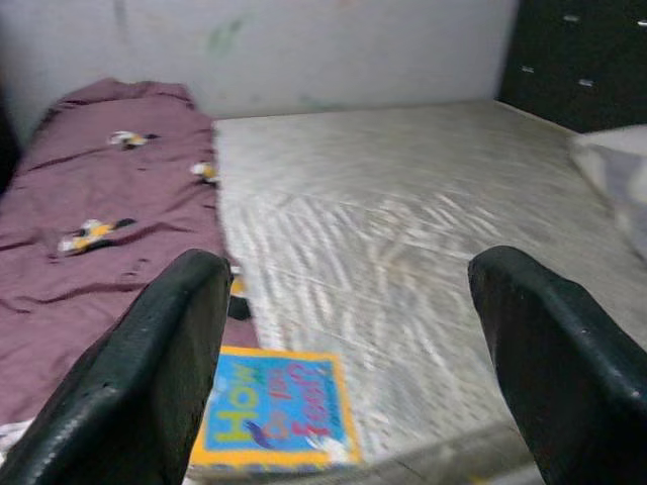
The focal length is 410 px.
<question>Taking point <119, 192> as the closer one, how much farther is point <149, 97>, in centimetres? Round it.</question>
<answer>37 centimeters</answer>
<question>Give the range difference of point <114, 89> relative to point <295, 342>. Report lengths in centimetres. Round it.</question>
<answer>68 centimeters</answer>
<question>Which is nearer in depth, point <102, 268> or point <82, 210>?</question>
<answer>point <102, 268></answer>
